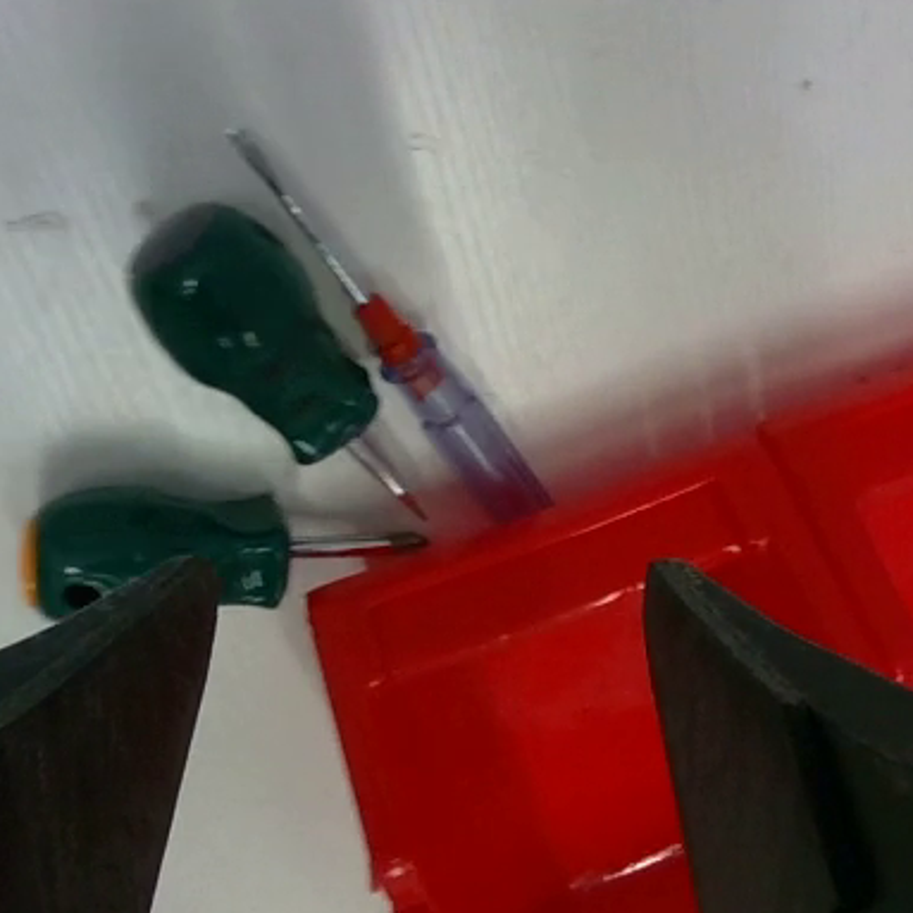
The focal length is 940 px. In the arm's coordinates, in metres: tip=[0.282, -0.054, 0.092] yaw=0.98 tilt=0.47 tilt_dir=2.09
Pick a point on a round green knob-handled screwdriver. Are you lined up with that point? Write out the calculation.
Round green knob-handled screwdriver: at (225, 296)
Spot straight below the gripper: (367, 409)
Offset right in the picture ≈ -0.028 m
Offset up in the picture ≈ 0.032 m
Picture right, in the arm's axes = (cos(yaw), sin(yaw)) = (cos(0.98), sin(0.98)) = (0.557, 0.830)
Picture up, in the arm's axes = (-sin(yaw), cos(yaw)) = (-0.830, 0.557)
Move = offset right × picture right + offset up × picture up = -0.028 × (0.557, 0.830) + 0.032 × (-0.830, 0.557) = (-0.042, -0.005) m
Goal = tip + move = (0.282, -0.054) + (-0.042, -0.005) = (0.240, -0.059) m
Distance to move = √((-0.042)² + (-0.005)²) = 0.042 m
Lined up (within 0.02 m)? 0.042 ≥ 0.02, so no
